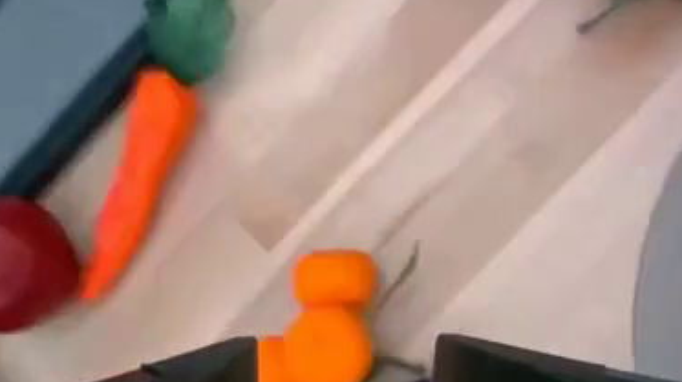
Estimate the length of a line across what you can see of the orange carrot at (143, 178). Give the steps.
Actual span ≈ 12.8 cm
Edges: (116, 280), (171, 77)
Span in the image = √((171 - 116)² + (280 - 77)²) = 210 px
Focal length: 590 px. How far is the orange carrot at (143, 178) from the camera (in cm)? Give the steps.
Depth = focal length × actual span / span in the image = 590 × 12.8 / 210 = 36.0 cm
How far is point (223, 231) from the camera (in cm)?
36.6
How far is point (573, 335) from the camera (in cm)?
30.3
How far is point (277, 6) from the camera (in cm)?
38.7
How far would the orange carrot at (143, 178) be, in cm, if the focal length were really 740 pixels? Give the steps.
Depth = focal length × actual span / span in the image = 740 × 12.8 / 210 = 45.1 cm
